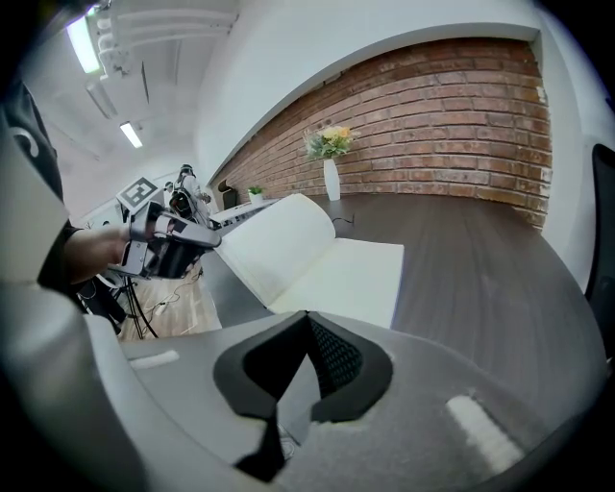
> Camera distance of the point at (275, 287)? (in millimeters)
209 mm
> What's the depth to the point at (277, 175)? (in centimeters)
122.6 cm
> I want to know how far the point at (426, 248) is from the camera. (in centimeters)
21.9 cm
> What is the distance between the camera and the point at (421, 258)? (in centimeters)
20.0 cm
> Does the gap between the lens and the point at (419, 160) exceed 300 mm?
yes
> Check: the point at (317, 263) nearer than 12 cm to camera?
no
